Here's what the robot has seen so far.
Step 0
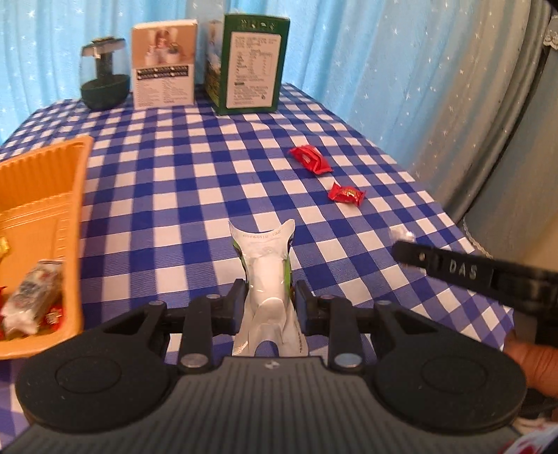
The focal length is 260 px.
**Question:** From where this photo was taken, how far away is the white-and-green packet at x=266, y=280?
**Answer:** 14.7 cm

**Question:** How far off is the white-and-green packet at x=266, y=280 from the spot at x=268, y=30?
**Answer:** 44.5 cm

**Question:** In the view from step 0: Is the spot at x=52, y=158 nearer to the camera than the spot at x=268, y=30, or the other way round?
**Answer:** the spot at x=52, y=158

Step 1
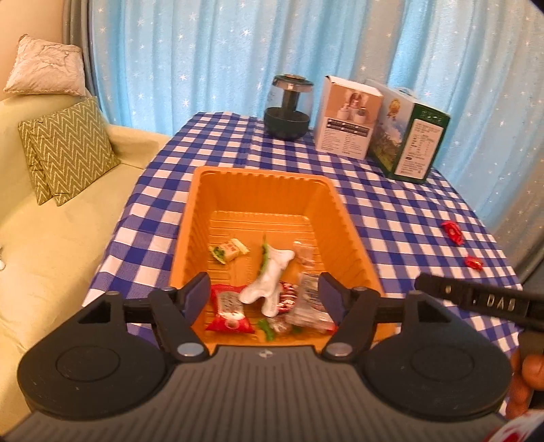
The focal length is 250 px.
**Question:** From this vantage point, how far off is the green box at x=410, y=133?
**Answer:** 49.3 cm

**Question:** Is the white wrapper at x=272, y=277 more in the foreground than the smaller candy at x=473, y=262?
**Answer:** yep

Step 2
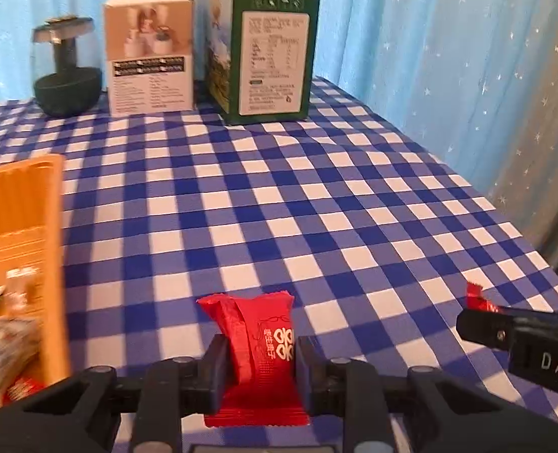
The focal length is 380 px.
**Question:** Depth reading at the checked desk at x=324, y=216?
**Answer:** 38.7 cm

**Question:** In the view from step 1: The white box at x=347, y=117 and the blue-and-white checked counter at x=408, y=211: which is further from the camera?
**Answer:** the white box

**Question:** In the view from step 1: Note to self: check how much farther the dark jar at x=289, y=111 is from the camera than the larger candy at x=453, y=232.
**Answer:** 19.8 cm

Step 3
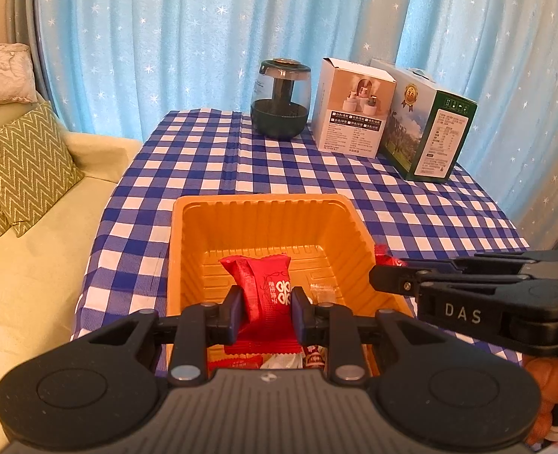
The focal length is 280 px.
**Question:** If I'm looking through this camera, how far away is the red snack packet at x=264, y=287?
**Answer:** 14.7 cm

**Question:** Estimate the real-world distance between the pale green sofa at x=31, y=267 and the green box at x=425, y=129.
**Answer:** 108.7 cm

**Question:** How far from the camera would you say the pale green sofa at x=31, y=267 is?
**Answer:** 59.9 cm

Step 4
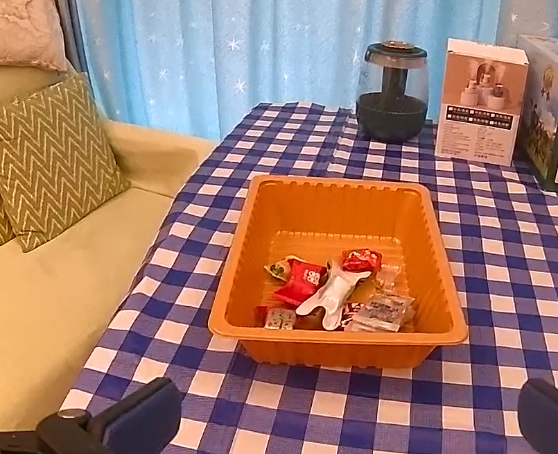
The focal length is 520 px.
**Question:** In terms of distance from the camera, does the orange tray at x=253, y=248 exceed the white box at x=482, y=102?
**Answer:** nope

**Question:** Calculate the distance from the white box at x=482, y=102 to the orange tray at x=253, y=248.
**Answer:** 47.6 cm

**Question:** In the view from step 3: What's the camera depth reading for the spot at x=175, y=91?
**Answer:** 84.7 cm

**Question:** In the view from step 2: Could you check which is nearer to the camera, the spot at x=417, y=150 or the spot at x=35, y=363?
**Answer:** the spot at x=35, y=363

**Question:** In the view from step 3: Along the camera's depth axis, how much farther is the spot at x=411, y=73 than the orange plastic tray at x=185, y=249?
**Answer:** 23.4 cm

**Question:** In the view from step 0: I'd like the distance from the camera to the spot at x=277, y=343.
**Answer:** 12.8 cm

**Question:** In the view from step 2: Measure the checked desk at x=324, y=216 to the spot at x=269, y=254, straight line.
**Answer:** 8.5 cm

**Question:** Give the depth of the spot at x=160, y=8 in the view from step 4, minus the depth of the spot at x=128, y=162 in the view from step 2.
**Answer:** 91.8 cm

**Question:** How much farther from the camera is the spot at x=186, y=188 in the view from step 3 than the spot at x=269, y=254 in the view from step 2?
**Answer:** 8.1 cm

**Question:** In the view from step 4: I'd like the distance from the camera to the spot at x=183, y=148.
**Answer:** 136.7 cm

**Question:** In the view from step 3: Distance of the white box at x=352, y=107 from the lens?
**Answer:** 51.1 cm

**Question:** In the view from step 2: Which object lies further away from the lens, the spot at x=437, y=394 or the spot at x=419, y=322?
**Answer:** the spot at x=419, y=322

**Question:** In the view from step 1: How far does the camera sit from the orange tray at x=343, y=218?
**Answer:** 33.2 cm

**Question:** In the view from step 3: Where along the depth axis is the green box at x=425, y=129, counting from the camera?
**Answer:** 46.1 cm

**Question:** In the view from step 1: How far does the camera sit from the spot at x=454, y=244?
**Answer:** 41.9 cm

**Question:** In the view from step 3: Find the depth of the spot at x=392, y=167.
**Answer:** 57.1 cm

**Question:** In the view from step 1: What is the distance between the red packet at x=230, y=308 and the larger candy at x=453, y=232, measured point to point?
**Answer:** 47.5 cm

